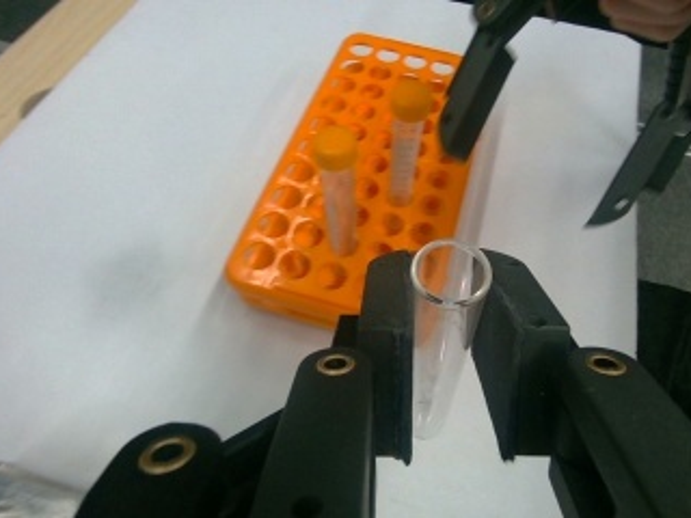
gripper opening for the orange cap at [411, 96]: 0.8 in.
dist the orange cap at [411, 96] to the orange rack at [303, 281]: 4.6 in.
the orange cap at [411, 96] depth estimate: 9.1 in.
